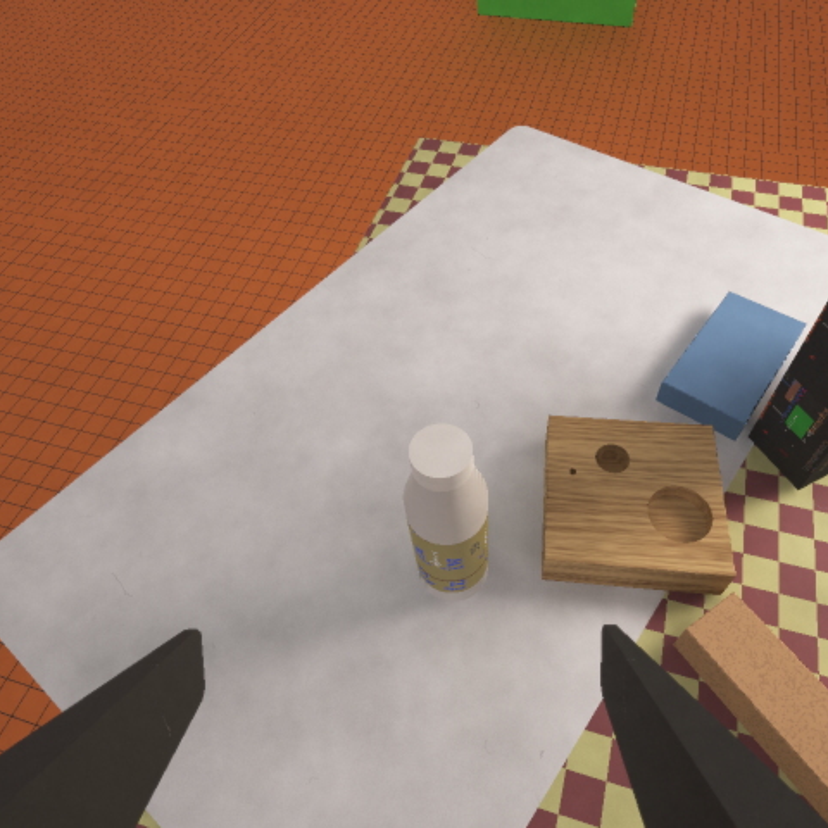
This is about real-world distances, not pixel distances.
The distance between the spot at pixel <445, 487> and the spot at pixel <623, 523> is 14.6 centimetres.
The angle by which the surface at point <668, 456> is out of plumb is 90°.
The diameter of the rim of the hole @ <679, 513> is 3.9 centimetres.
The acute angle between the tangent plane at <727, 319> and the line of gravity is 90°.
